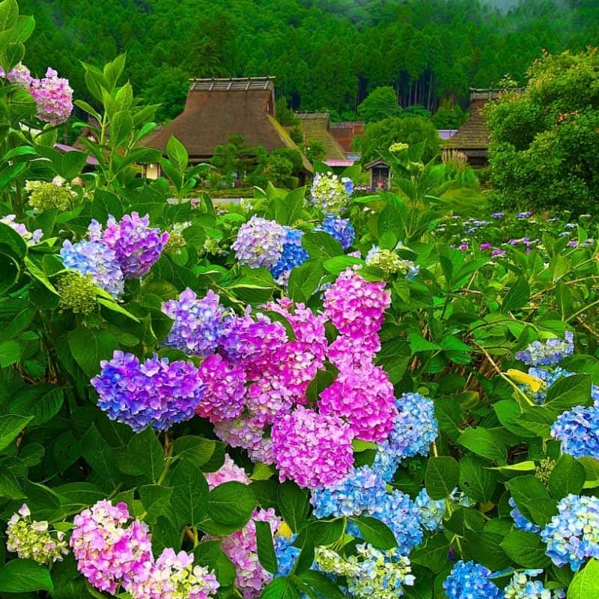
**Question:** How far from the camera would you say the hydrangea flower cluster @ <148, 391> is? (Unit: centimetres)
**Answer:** 143.6 cm

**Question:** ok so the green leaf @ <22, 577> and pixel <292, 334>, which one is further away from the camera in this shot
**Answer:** Pixel <292, 334>

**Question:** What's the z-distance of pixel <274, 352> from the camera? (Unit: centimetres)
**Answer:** 169.9 cm

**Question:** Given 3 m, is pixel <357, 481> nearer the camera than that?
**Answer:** Yes

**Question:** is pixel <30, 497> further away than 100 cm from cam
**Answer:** Yes

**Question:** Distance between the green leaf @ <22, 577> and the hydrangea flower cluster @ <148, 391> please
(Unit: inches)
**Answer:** 14.4 in

